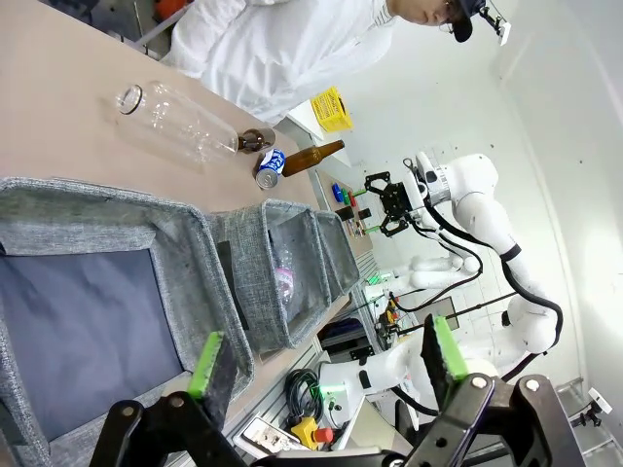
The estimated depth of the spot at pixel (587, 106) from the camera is 1.769 m.
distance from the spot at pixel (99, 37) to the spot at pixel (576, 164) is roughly 3.053 m
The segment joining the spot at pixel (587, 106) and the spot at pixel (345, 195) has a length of 1.878 m.
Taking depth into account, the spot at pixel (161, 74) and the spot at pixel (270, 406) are 0.740 m apart.
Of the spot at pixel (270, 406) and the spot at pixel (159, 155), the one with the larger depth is the spot at pixel (270, 406).
